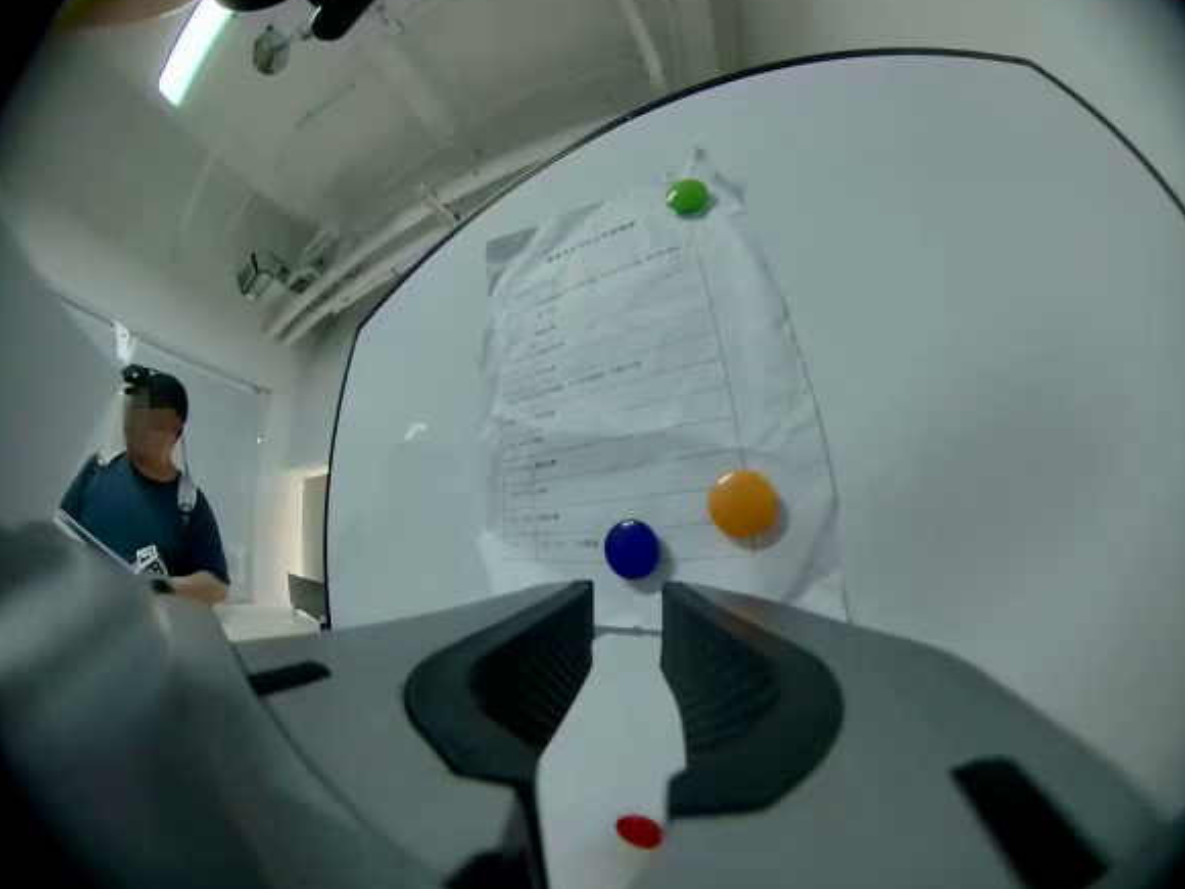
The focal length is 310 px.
width across the blue magnet near (632, 548): 0.027m.
distance the orange magnet near (742, 501) to the blue magnet near (632, 548): 0.056m.
